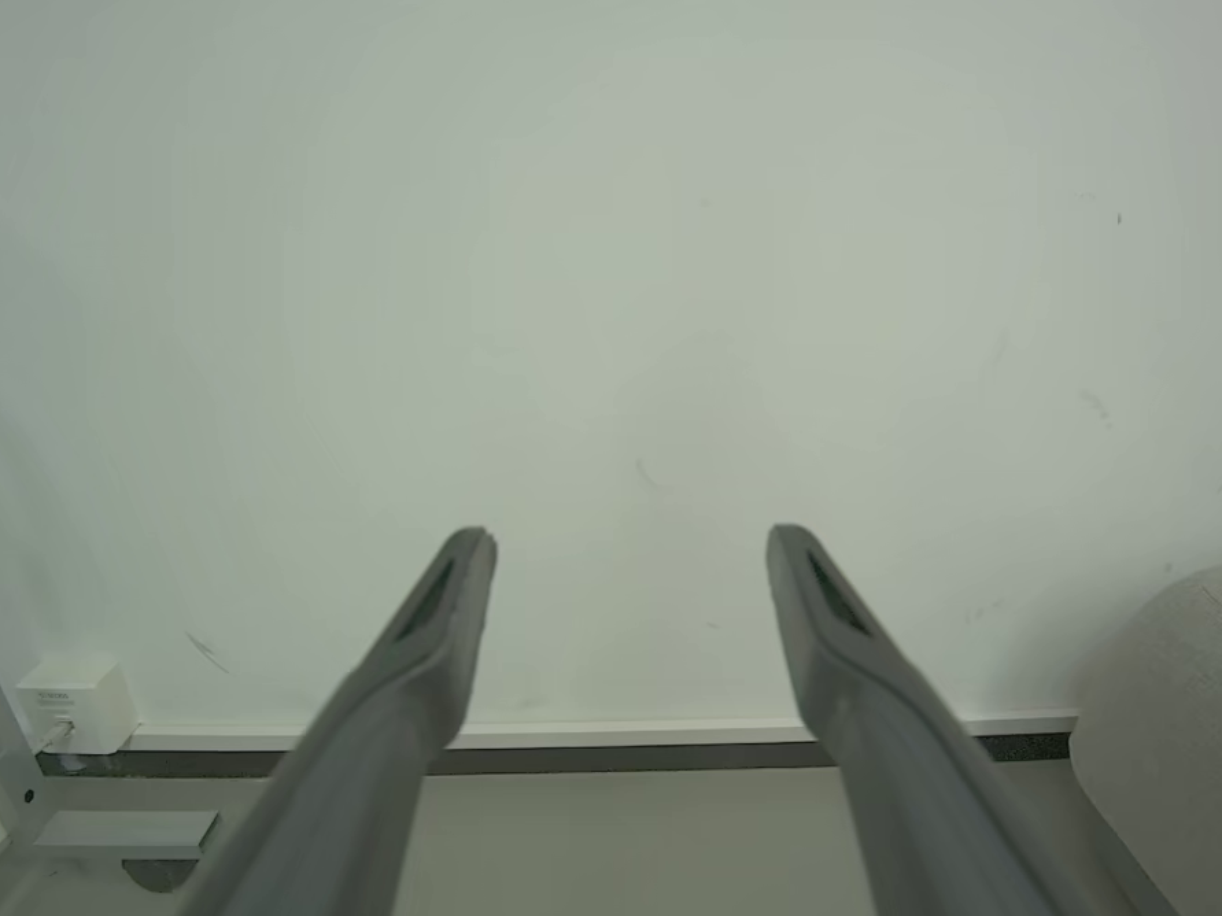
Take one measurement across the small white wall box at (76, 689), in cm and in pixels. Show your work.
Actual size ~ 10.6 cm
Edges: (74, 655), (81, 753)
Size in the image = sqrt((81 - 74)**2 + (753 - 655)**2) = 98 px
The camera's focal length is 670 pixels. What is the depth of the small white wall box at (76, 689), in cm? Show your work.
Distance from the camera = focal length * actual size / size in the image = 670 * 10.6 / 98 = 72.5 cm
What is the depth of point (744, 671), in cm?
74.0
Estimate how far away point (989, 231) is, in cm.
56.7
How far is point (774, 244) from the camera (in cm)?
56.9
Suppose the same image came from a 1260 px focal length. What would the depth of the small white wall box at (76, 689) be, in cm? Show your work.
Distance from the camera = focal length * actual size / size in the image = 1260 * 10.6 / 98 = 136.3 cm
